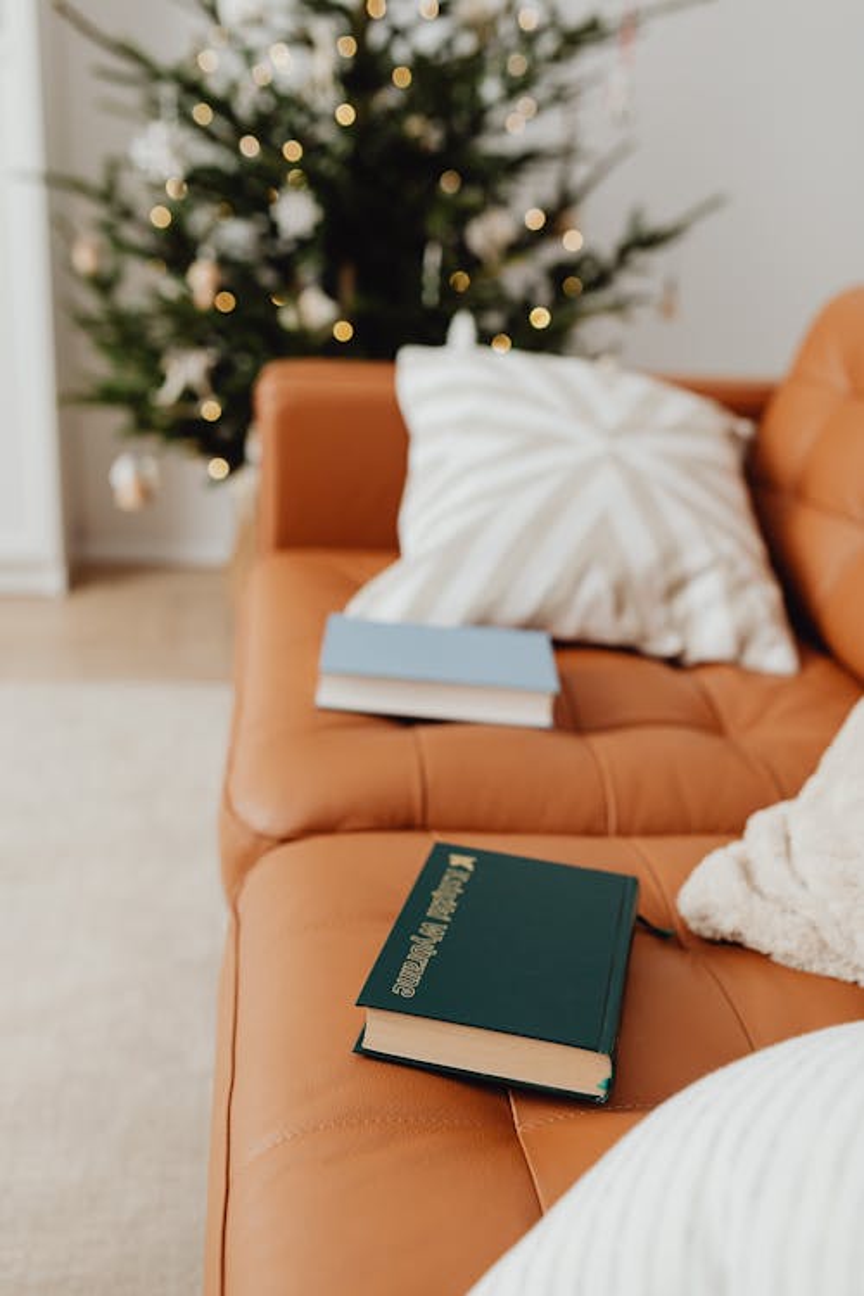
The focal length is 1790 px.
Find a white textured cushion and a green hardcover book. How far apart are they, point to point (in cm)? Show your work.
White textured cushion: pixel (576, 510), depth ≈ 184.0 cm
Green hardcover book: pixel (505, 972), depth ≈ 129.2 cm
Difference in the image plane ≈ 38.6 cm
Depth difference = 184.0 - 129.2 = 54.8 cm
Total distance = √(difference in the image plane² + depth difference²) = √(38.6² + 54.8²) = 67.0 cm
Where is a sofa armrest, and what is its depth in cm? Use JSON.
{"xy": [360, 450], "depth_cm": 210.1}
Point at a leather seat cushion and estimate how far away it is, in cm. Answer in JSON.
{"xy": [503, 773], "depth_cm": 160.3}
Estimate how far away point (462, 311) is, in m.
2.502
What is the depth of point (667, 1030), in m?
1.314
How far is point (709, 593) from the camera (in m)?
1.863
